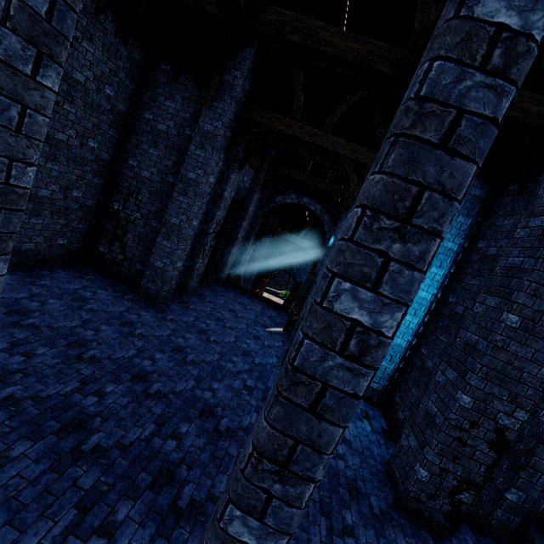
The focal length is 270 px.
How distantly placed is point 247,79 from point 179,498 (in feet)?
32.5

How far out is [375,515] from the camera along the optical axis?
457 cm

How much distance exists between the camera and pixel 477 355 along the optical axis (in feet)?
15.4

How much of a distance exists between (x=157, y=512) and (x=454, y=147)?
4.67m

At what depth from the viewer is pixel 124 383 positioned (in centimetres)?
505

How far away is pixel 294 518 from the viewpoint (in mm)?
1711

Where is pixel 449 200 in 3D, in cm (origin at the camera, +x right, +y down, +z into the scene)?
(93, -38, 142)

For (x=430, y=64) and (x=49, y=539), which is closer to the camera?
(x=430, y=64)

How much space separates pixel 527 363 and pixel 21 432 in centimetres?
747

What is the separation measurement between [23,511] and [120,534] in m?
1.01

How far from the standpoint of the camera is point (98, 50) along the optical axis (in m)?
7.06

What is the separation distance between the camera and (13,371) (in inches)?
171

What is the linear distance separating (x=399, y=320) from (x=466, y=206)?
309 inches

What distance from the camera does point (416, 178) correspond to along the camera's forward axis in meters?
1.44

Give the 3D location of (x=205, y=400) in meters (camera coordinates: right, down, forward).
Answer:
(-1.35, 2.61, 5.52)

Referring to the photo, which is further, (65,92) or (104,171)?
(104,171)

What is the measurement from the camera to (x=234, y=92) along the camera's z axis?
7.95 m

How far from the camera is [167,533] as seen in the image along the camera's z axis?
124 inches

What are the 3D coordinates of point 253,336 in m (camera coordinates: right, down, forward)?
(-0.65, 2.29, 9.70)

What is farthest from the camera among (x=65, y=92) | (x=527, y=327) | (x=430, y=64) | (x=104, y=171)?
(x=104, y=171)

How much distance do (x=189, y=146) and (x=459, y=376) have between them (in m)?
9.14

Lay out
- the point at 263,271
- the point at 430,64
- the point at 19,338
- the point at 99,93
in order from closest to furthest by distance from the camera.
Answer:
the point at 430,64, the point at 19,338, the point at 99,93, the point at 263,271

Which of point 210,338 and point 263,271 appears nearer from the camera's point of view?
point 210,338
